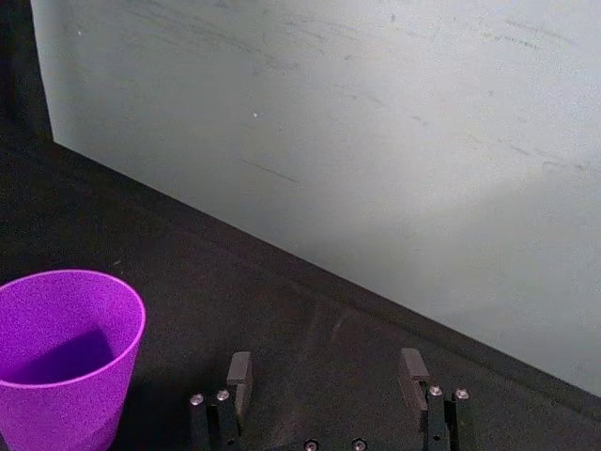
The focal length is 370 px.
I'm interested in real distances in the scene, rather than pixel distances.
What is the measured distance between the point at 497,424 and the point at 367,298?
0.144 metres

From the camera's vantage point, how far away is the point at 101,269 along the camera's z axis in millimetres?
310

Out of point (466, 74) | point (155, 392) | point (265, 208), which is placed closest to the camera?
point (155, 392)

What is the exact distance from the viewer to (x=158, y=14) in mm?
661

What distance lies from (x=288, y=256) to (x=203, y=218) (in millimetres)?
101

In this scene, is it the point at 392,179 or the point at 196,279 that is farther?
the point at 392,179

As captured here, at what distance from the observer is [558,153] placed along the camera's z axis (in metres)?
0.527

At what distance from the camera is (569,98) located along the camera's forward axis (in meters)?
0.497

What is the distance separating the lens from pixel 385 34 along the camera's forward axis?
1.794 ft

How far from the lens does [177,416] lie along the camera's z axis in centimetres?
24.5

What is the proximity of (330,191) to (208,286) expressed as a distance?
396mm

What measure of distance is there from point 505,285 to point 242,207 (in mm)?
510

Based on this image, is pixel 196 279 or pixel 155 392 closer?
pixel 155 392

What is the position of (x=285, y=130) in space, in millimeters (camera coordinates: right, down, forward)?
(-25, -171, 661)

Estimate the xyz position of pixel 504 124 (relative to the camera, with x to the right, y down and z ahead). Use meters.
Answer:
(0.299, -0.149, 0.537)

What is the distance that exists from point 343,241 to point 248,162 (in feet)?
0.785

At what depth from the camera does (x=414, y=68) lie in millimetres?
551

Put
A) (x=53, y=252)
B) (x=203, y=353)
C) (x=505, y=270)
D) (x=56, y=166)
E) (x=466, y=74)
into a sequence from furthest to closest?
(x=505, y=270)
(x=466, y=74)
(x=56, y=166)
(x=53, y=252)
(x=203, y=353)

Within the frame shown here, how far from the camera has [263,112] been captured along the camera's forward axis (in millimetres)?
663

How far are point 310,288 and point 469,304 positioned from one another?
444mm

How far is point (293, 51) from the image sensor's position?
1.978 feet

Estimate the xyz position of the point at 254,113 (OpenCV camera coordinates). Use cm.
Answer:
(-8.1, -20.5, 67.0)
